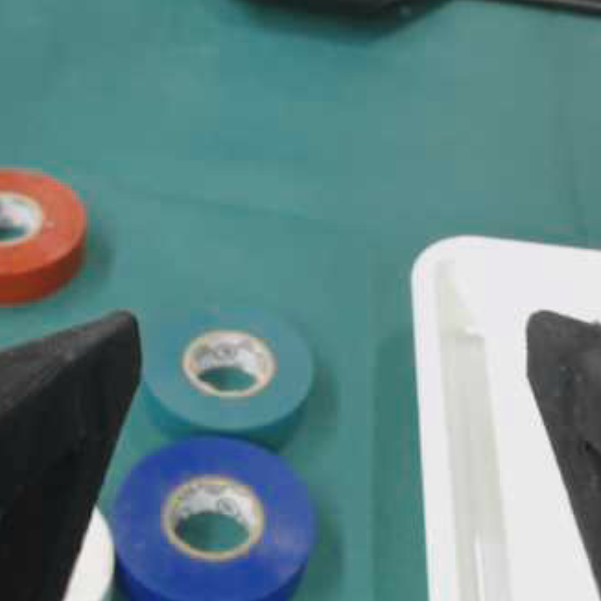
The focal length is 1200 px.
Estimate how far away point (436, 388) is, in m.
0.452
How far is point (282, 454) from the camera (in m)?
0.473
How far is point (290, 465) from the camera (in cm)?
46.9
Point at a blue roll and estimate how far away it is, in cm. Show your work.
Location: (209, 592)
Endpoints: (113, 535), (314, 535)
Apparent size = 314 - 113 = 201 px
Real size ~ 7.0 cm
Depth = focal length * real size / apparent size = 1200 * 7.0 / 201 = 41.8 cm
